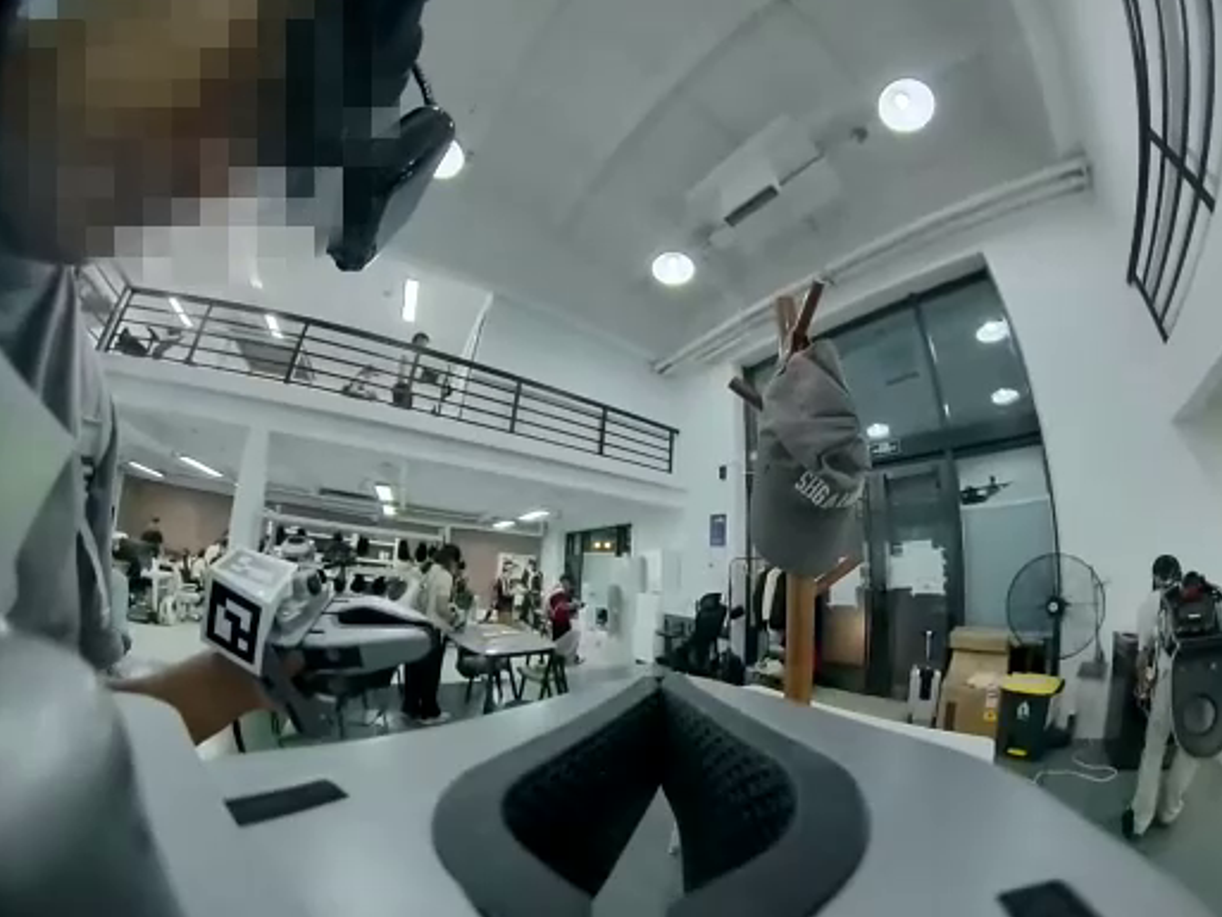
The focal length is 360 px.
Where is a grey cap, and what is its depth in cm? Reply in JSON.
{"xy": [811, 456], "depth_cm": 31.7}
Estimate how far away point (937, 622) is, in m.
2.880
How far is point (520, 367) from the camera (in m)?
4.371
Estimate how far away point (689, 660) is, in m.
3.277
